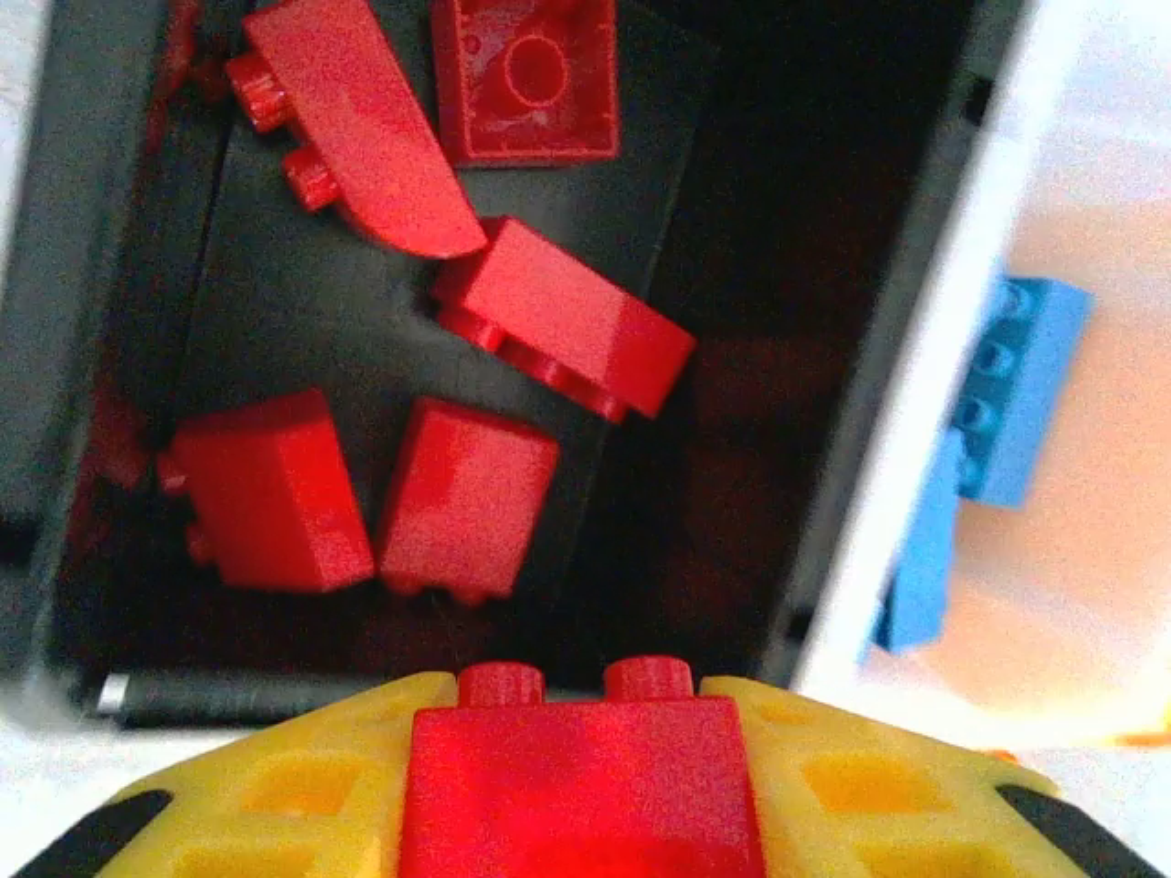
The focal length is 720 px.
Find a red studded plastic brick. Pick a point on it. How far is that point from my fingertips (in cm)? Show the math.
Where the fingertips would meet: at (581, 713), depth ≈ 9.3 cm
Red studded plastic brick: at (262, 476), depth ≈ 13.0 cm
Forward = object depth − fingertip depth = 13.0 − 9.3 = 3.7 cm
Right of the fingertips ≈ -5.8 cm
Down from the fingertips ≈ -2.9 cm
Total distance = √(forward² + right² + down²) = √(3.7² + (-5.8)² + (-2.9)²) = 7.5 cm
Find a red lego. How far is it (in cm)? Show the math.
Location: (522, 300)
Edges: (530, 374), (590, 269)
Size in the image = √((590 − 530)² + (374 − 269)²) = 121 px
Actual size ≈ 2.5 cm
Depth = focal length × actual size / size in the image = 720 × 2.5 / 121 = 14.9 cm
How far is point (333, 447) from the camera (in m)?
0.131
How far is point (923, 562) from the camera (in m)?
0.197
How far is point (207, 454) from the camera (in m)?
0.132
